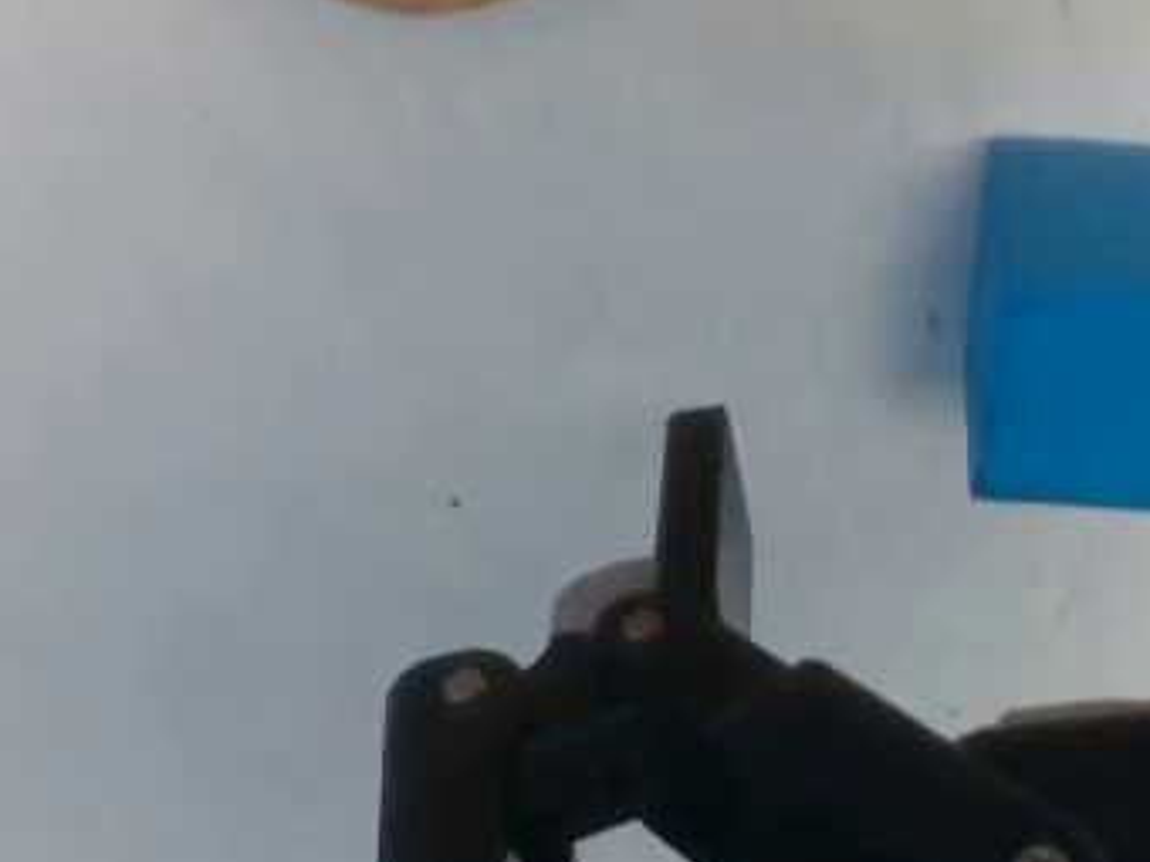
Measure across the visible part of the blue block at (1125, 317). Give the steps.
Physical size ≈ 6.6 cm
Endpoints: (1112, 506), (1138, 148)
Size in the image = sqrt((1138 - 1112)^2 + (506 - 148)^2) = 359 px
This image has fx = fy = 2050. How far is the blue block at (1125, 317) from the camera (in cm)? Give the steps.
Distance = focal length * physical size / size in the image = 2050 * 6.6 / 359 = 37.7 cm
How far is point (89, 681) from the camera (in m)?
0.489
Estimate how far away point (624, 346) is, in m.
0.418
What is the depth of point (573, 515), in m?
0.450
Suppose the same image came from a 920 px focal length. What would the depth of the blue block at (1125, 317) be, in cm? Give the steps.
Distance = focal length * physical size / size in the image = 920 * 6.6 / 359 = 16.9 cm
